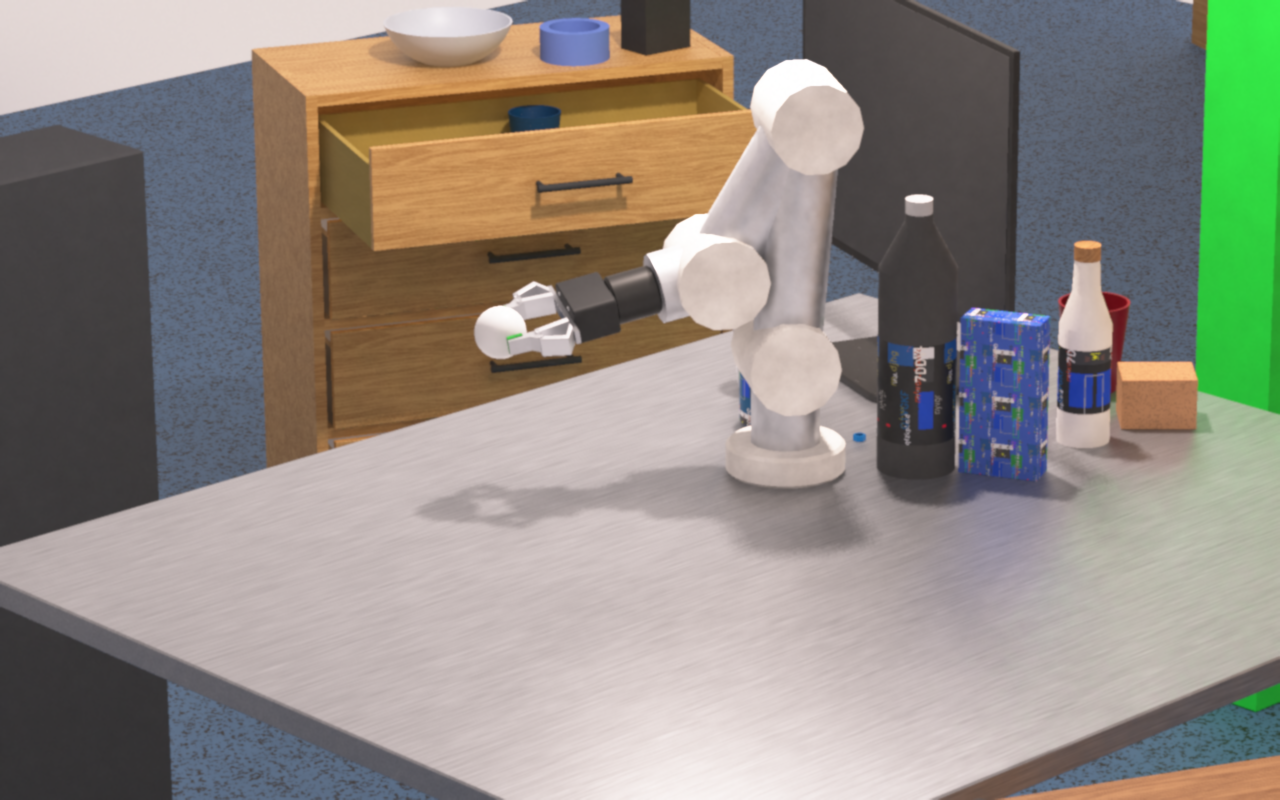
**Question:** What depth does the camera see the bottle @ (1084, 356) at in feet? Roughly is fine. Tell me briefly.
**Answer:** Roughly 16 feet.

**Question:** the depth at the surface at (1186, 635) in feet? Roughly is fine. Tell me briefly.
**Answer:** About 14 feet.

**Question:** The surface at (598, 386) is how far from the camera in feet? Roughly is fine. Answer in a sentence.
**Answer:** It's about 17 feet away.

